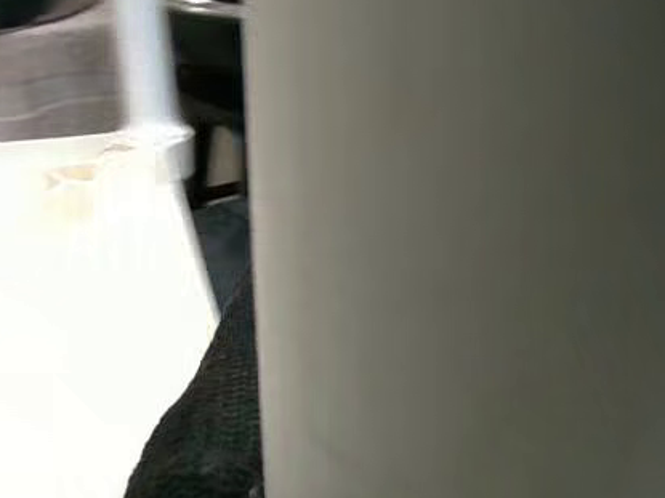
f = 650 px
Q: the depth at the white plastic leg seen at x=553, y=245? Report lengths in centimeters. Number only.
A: 5.1
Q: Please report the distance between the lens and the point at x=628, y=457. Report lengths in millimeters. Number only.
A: 56
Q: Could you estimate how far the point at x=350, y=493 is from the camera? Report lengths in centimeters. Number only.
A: 6.4
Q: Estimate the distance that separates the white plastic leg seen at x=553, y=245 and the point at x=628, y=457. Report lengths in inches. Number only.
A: 0.8
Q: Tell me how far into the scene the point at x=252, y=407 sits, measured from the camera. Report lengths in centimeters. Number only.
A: 7.4
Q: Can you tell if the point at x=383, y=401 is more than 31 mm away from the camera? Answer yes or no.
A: Yes
